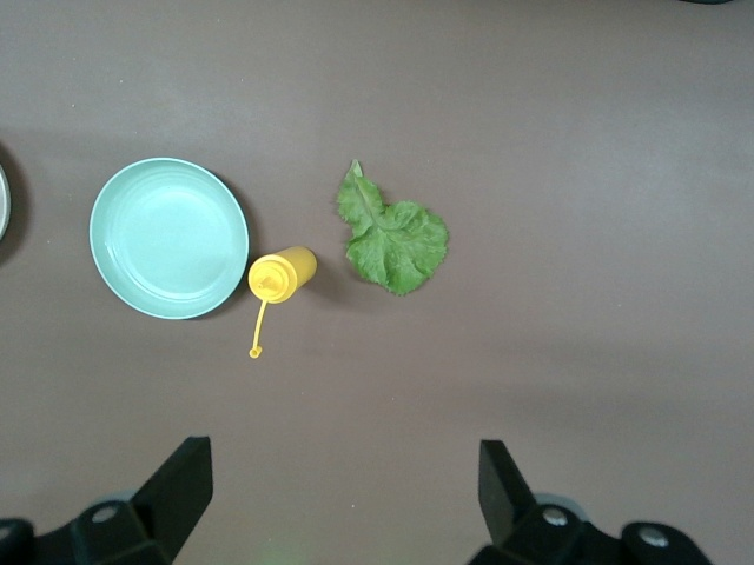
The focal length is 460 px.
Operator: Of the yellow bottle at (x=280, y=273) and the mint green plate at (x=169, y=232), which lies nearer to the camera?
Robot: the yellow bottle
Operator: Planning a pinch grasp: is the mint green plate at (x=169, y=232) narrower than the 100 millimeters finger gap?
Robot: no
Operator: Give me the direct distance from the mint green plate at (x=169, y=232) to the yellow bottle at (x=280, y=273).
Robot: about 23.3 centimeters
